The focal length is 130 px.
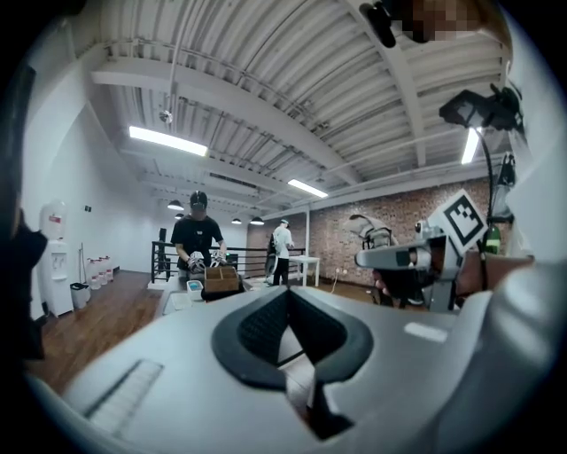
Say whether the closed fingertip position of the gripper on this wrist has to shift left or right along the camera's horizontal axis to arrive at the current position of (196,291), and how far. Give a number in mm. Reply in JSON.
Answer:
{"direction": "left", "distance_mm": 567}

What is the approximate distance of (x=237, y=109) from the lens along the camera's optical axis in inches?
50.17

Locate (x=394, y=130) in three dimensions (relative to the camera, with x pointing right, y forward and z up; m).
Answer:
(1.922, 1.649, 1.605)

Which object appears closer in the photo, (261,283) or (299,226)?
(261,283)

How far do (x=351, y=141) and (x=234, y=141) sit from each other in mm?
2252

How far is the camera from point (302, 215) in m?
5.08

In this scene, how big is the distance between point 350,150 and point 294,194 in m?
2.28

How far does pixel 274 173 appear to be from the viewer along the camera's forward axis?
353.6 centimetres

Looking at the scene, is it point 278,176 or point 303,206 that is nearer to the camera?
point 278,176

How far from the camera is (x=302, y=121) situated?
184.1 centimetres

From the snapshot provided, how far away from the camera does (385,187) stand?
296.7 centimetres

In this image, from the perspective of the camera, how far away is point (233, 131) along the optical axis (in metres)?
2.02

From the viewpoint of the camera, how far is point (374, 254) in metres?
0.17

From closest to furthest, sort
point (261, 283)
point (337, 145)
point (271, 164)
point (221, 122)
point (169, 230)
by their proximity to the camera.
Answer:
1. point (261, 283)
2. point (221, 122)
3. point (337, 145)
4. point (271, 164)
5. point (169, 230)

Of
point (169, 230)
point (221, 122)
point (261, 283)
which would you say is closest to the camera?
point (261, 283)

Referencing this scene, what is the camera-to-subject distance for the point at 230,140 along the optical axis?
88.54 inches

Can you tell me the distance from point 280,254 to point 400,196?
10.600 ft

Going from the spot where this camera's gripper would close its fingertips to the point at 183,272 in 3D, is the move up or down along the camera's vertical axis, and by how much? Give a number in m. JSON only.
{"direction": "down", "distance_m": 0.460}

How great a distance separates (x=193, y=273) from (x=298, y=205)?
452.9 cm

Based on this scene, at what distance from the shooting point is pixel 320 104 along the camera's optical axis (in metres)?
1.49

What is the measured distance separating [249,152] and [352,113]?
83.19 inches

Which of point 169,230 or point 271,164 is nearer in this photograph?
point 271,164

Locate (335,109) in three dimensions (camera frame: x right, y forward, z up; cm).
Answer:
(74.8, 154.4, 166.8)

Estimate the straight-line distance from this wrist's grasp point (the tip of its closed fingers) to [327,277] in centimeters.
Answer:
449.0

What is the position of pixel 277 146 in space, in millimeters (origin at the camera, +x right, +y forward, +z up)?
(-134, 2460, 1522)

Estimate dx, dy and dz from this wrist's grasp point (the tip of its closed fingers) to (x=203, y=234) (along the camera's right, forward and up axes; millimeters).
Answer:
(-842, 1138, -69)

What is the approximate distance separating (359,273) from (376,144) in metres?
3.17
